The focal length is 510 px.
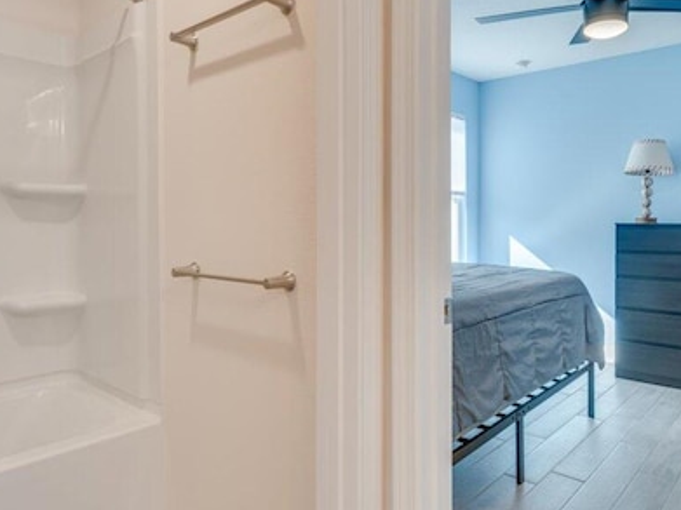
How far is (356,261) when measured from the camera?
3.53 feet

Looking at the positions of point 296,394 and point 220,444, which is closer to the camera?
point 296,394

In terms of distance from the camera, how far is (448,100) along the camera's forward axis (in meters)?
1.02

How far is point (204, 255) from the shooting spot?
1.59m

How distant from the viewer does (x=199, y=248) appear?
1611 mm

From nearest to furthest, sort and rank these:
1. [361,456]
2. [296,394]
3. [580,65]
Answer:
1. [361,456]
2. [296,394]
3. [580,65]

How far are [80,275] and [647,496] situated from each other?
2530 mm

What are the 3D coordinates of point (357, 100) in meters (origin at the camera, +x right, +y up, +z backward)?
(0.04, 0.33, -1.05)

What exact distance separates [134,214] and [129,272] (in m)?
0.21

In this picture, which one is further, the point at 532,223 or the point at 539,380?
the point at 532,223

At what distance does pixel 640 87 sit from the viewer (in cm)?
367

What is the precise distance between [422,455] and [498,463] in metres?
1.59

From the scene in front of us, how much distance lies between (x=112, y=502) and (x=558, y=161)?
12.9 ft

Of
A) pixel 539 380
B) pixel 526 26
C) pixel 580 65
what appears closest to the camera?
pixel 539 380

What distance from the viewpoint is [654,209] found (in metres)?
3.67

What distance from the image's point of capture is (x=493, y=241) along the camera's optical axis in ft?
15.6

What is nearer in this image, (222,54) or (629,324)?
(222,54)

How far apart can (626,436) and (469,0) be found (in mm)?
2612

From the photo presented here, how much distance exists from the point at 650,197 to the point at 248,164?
3407 millimetres

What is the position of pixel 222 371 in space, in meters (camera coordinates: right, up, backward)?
(-0.33, -0.33, -1.55)

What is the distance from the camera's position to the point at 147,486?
180cm

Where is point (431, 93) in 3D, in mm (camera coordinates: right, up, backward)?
(189, 336, -1017)

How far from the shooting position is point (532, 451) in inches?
99.4
